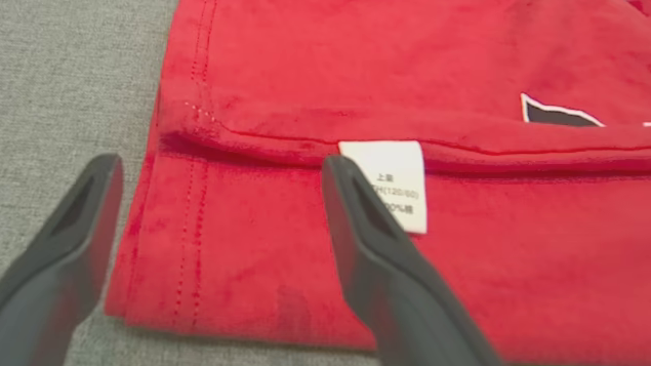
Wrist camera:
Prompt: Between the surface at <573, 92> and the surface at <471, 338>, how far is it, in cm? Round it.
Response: Around 18 cm.

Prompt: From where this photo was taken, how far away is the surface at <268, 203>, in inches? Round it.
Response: Around 6 in.

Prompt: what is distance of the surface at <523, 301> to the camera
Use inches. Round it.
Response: Around 6 in.

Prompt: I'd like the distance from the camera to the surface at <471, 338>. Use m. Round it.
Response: Around 0.07 m.

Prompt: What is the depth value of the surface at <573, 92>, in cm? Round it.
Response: Around 23 cm.

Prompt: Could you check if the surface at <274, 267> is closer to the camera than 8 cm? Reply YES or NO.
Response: NO.

